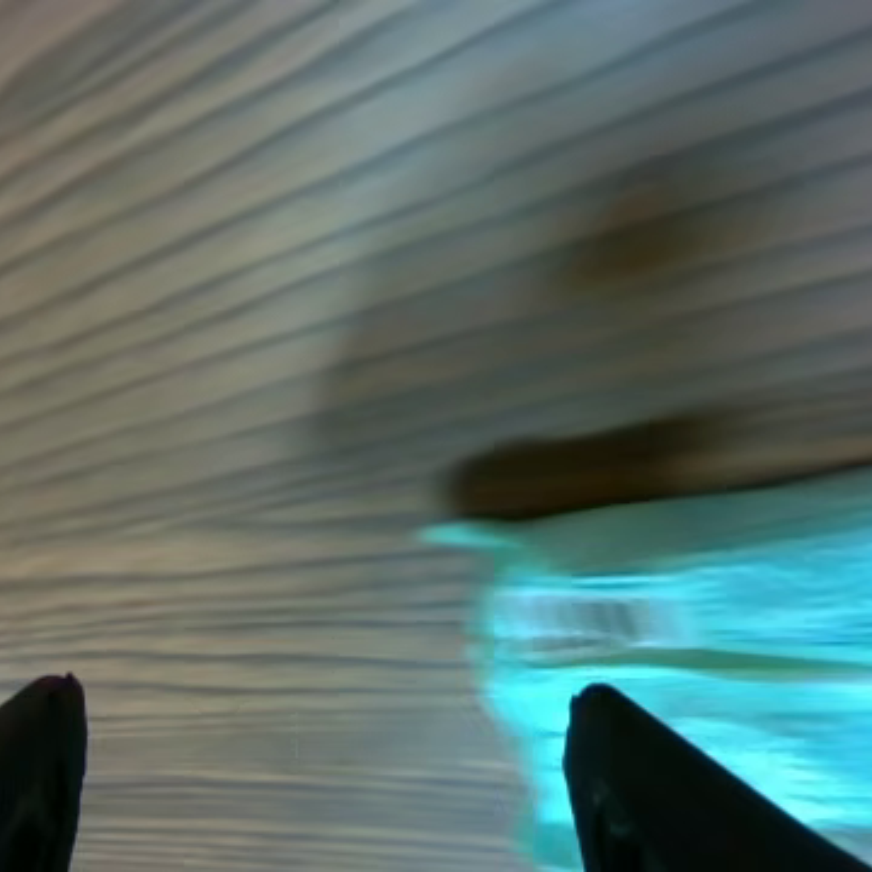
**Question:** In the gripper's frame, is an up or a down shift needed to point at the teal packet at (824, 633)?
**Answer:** down

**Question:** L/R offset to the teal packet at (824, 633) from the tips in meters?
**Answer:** 0.093 metres to the right

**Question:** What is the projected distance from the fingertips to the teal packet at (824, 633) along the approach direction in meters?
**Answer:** approx. 0.047 metres

